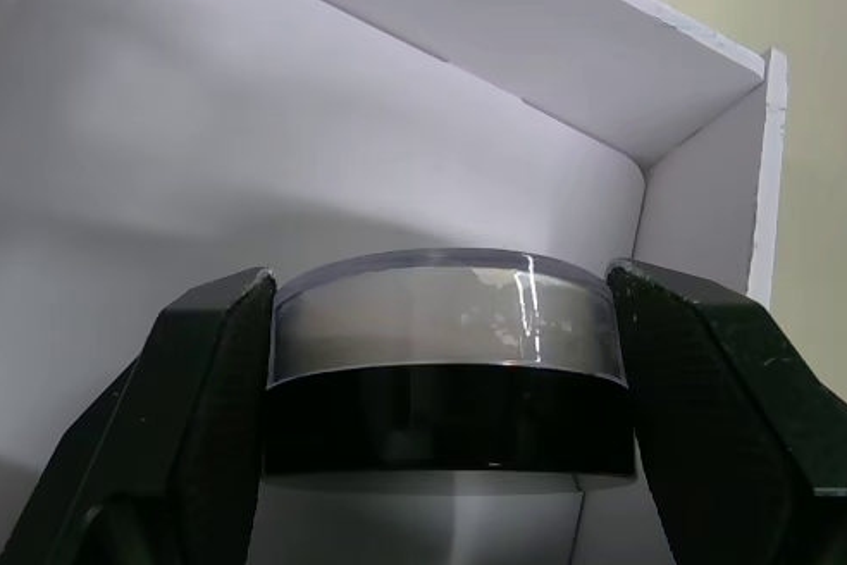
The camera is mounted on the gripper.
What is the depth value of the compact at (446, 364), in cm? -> I'd estimate 7.4 centimeters.
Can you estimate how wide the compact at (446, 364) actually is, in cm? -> About 2.5 centimeters.
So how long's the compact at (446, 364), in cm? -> 4.4 centimeters.
